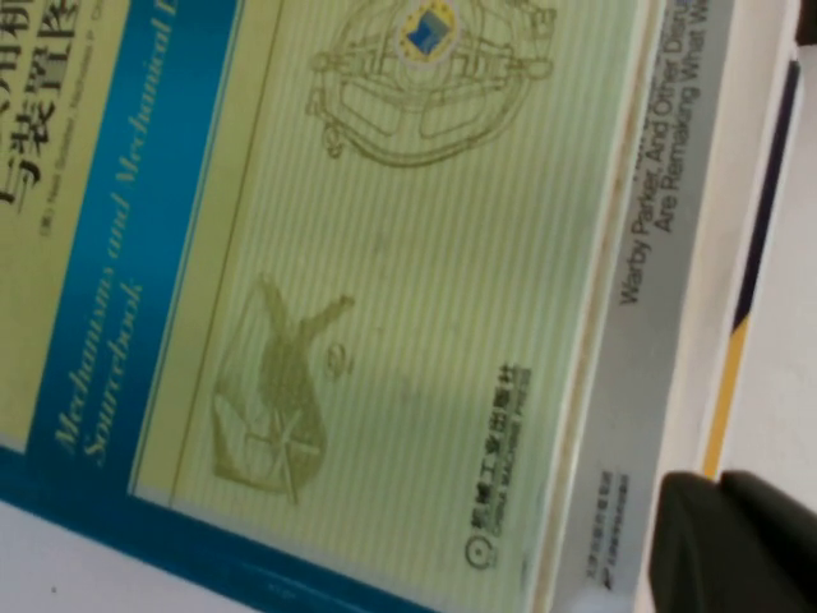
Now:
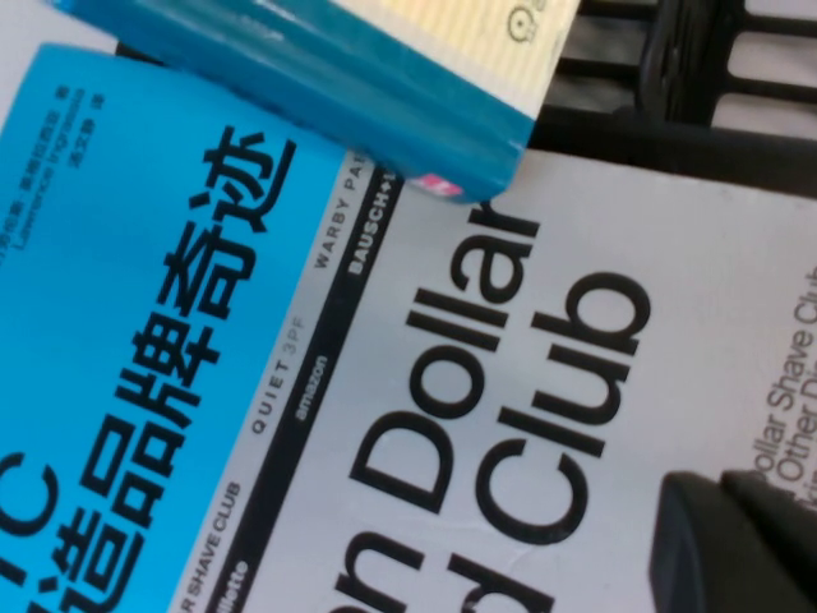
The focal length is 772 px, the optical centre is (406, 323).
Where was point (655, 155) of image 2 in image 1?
out of view
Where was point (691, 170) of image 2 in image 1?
out of view
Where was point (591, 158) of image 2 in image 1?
out of view
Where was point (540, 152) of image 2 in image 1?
out of view
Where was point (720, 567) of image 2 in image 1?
on the gripper
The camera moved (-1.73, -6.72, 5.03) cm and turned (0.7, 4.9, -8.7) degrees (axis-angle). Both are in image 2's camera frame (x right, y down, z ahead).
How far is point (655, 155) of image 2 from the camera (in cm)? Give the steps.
Match in image 1: out of view, so can't triangulate
Depth by eye: about 16.7 cm
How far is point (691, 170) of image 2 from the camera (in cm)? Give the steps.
Match in image 1: out of view, so can't triangulate
Depth by eye: about 16.4 cm
